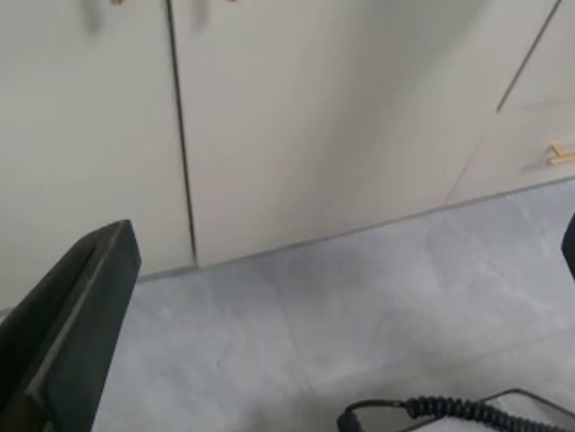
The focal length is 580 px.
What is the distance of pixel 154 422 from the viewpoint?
80.4 cm

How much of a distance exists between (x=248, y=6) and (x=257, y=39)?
0.123 feet

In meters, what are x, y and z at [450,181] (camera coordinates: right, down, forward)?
(0.246, -0.051, 0.864)

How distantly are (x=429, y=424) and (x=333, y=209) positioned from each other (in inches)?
12.76

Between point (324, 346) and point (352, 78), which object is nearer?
point (352, 78)

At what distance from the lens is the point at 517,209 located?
1.061 m

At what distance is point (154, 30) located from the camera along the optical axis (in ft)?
1.598

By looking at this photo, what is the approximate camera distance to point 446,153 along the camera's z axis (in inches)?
31.16

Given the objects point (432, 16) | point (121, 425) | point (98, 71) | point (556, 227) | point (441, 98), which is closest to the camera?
point (98, 71)

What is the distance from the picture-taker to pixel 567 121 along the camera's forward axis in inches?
32.90

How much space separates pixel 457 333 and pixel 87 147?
64.6 centimetres

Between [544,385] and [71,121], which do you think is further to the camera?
[544,385]

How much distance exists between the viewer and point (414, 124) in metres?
0.716

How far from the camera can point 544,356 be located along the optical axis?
0.927 meters

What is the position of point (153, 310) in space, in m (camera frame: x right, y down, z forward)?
(-0.202, 0.145, 0.877)

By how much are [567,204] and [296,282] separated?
560mm

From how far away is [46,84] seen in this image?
495 mm

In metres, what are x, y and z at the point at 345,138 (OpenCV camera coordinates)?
(0.071, -0.090, 0.694)

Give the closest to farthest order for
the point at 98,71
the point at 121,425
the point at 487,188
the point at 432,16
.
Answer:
the point at 98,71 < the point at 432,16 < the point at 121,425 < the point at 487,188

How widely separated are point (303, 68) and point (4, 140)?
282 millimetres

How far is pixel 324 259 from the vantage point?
958 millimetres

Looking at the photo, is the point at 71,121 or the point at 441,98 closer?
the point at 71,121

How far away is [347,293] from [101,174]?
470mm
